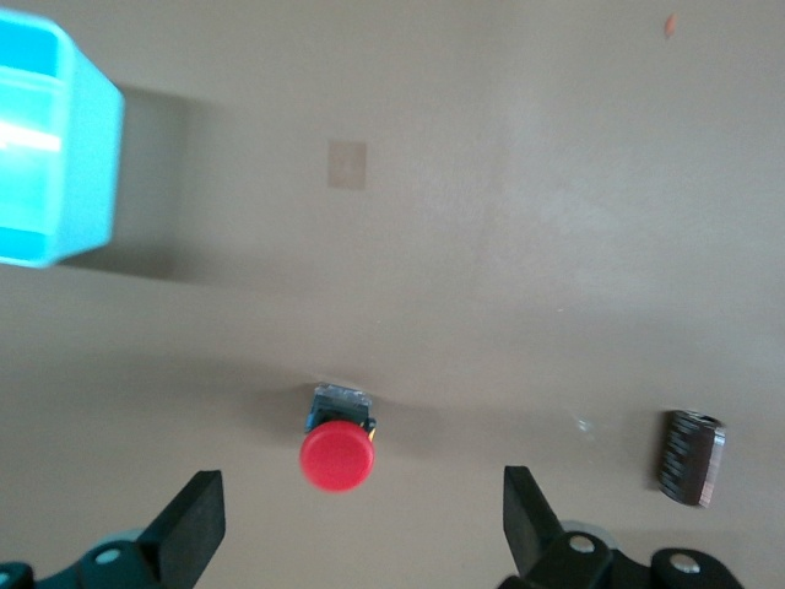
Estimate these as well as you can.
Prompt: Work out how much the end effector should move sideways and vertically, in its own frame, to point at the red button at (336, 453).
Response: Left: 2.1 centimetres, then down: 2.5 centimetres

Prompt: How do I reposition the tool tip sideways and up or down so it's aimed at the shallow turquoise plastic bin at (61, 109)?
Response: Left: 14.1 centimetres, then up: 14.3 centimetres

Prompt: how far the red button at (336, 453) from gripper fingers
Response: About 8.7 centimetres

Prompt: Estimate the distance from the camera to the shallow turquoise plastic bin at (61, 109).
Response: About 21.2 centimetres

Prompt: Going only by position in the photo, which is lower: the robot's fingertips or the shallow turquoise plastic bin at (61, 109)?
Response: The robot's fingertips

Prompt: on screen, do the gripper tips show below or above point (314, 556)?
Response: Above

